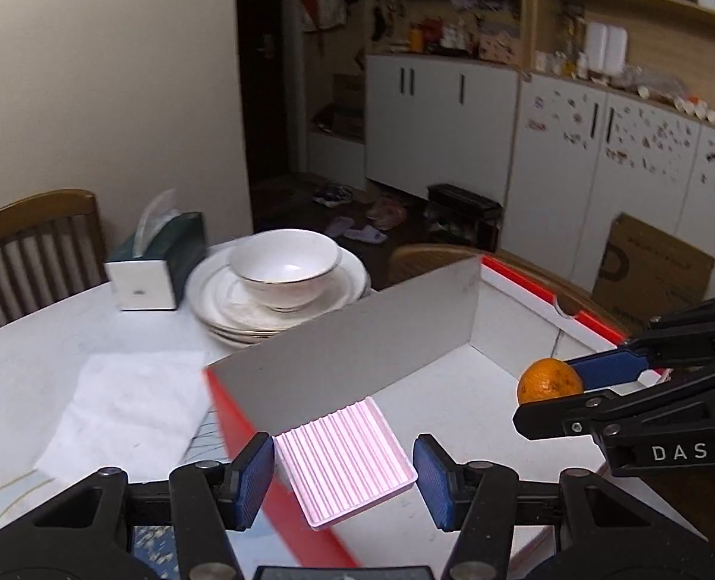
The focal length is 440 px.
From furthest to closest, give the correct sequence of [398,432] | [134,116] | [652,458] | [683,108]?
1. [683,108]
2. [134,116]
3. [398,432]
4. [652,458]

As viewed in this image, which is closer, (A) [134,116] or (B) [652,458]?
(B) [652,458]

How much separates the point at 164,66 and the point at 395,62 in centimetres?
153.8

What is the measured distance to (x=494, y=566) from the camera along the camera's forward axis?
5.8 cm

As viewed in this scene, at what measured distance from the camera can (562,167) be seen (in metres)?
1.729

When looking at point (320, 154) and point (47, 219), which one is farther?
point (320, 154)

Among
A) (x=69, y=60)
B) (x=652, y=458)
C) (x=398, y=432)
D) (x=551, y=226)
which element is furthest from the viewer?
(x=551, y=226)

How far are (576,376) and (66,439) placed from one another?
0.417 m

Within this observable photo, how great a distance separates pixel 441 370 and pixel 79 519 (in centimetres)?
39.2

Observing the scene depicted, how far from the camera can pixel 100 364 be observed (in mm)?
431

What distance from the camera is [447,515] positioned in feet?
0.328

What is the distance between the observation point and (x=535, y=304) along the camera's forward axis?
1.237 feet

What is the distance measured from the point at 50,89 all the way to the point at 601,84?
1933 mm

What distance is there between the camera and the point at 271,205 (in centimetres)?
280.1

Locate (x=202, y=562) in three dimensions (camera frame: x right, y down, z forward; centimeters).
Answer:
(-2.5, 4.3, 5.8)

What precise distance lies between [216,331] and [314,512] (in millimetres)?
313

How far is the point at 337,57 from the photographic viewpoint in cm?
264.2

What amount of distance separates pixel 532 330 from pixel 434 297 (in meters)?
0.098

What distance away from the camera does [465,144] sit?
2086 mm

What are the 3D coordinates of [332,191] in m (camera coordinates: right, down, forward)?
(-0.160, -0.647, 2.870)

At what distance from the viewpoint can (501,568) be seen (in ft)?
0.190

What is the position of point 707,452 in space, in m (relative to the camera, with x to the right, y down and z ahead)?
(0.105, 0.044, 0.095)
